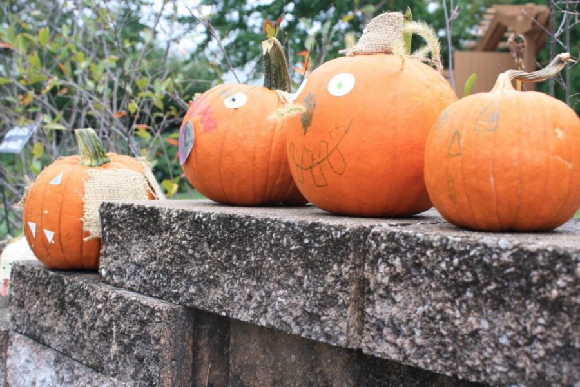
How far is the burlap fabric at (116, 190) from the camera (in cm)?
244.2
